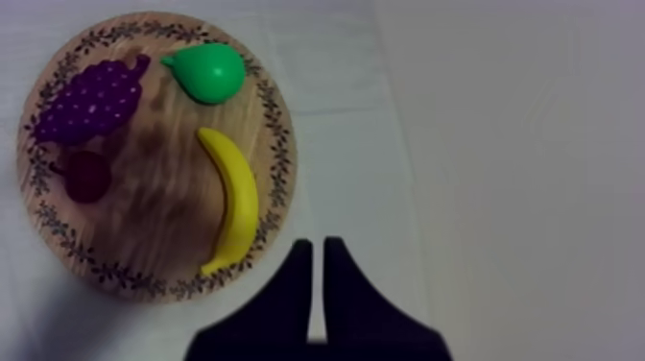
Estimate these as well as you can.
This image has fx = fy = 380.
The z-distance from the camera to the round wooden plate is thirty-three centimetres.
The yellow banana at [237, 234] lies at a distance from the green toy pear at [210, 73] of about sixteen centimetres.
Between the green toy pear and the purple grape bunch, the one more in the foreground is the purple grape bunch.
